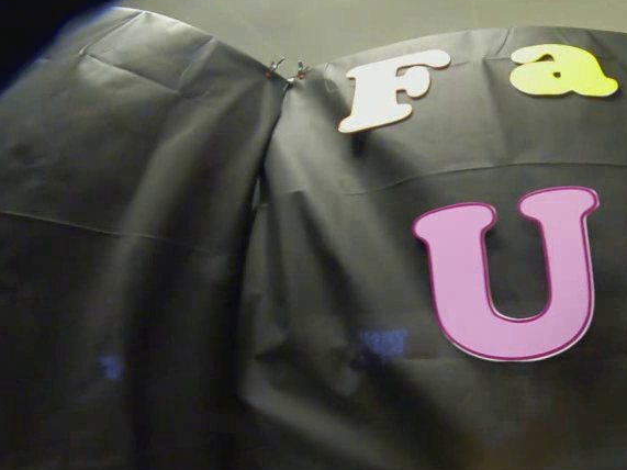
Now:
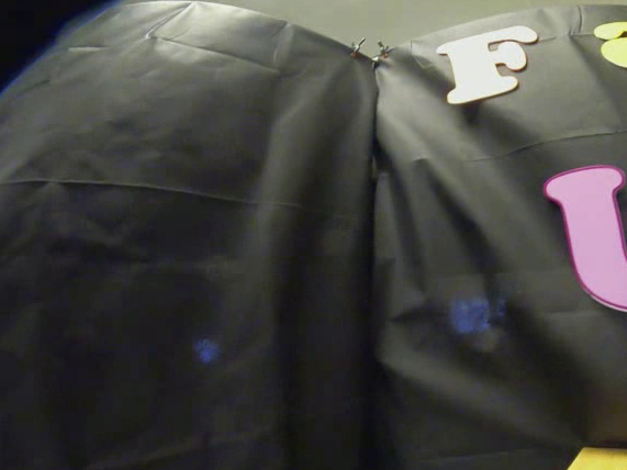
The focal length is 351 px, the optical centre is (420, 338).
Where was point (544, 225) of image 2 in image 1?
[409, 265]
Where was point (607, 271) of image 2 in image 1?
[469, 317]
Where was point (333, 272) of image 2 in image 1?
[190, 307]
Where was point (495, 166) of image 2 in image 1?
[370, 201]
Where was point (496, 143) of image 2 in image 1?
[376, 176]
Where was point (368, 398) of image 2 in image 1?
[226, 434]
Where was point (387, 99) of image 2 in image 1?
[285, 124]
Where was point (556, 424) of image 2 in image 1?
[422, 467]
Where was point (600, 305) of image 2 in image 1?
[460, 352]
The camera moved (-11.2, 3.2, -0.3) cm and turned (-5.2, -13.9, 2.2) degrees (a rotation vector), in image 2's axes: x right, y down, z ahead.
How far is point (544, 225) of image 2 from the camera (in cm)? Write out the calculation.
Same point in image 1: (409, 265)
Lens distortion: too large to triangulate
Estimated depth: about 60.2 cm
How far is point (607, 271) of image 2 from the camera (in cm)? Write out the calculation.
Same point in image 1: (469, 317)
Lens distortion: too large to triangulate
Estimated depth: about 55.4 cm
